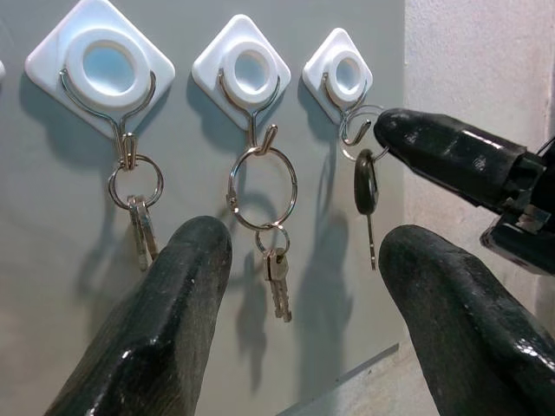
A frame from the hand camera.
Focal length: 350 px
- How far back from the lens is the point at (528, 185), in cm? Number only.
= 13.6
- How much larger is the depth of the point at (449, 149) than that of the point at (194, 389), in cm? Number only.
= 7.8
- Say the depth of the point at (410, 45). Use cm. Number only.
= 23.2
- depth check: the point at (194, 112) vs the point at (433, 203), which is farther
= point at (433, 203)
- depth of the point at (246, 177)
Use cm. Number only.
= 17.1
